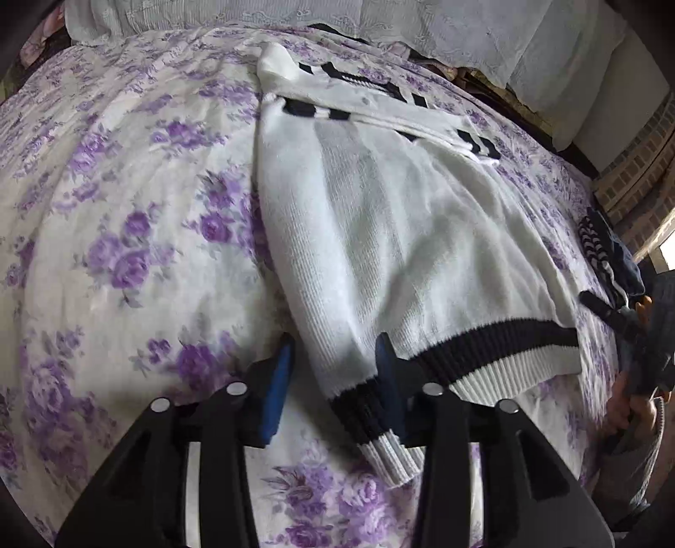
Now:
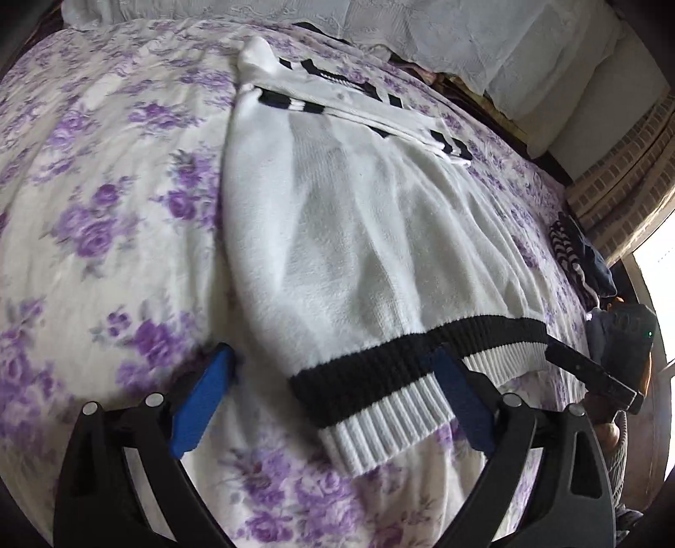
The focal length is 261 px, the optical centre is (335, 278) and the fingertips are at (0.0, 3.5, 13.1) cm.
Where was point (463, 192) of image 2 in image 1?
[493, 194]
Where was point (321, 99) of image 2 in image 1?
[346, 105]
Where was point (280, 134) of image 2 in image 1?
[308, 145]
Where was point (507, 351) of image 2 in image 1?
[536, 355]
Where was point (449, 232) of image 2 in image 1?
[481, 238]
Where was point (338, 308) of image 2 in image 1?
[369, 327]
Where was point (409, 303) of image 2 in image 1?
[441, 312]
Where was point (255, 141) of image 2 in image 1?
[283, 155]
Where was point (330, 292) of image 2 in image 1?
[363, 312]
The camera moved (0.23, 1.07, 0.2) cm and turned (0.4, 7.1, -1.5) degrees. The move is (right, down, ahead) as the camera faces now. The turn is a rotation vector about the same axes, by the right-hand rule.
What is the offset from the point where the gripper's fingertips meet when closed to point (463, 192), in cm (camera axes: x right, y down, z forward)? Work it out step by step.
In image 1: (493, 194)
Lens distortion: too large to triangulate
Estimated depth ≈ 26.6 cm
Right of the camera ≈ 14.9 cm
Down from the camera ≈ -10.0 cm
From the fingertips = (right, down, depth) − fingertips = (14.9, -10.0, 26.6) − (0.0, 3.5, 13.1) = (14.9, -13.5, 13.5) cm
Is that point where the fingertips would close? no
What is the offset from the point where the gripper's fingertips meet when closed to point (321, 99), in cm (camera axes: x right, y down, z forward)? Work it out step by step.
In image 1: (346, 105)
Lens distortion: too large to triangulate
Estimated depth ≈ 23.7 cm
Right of the camera ≈ -1.5 cm
Down from the camera ≈ -19.7 cm
From the fingertips = (right, down, depth) − fingertips = (-1.5, -19.7, 23.7) − (0.0, 3.5, 13.1) = (-1.5, -23.2, 10.6) cm
Is that point where the fingertips would close? no
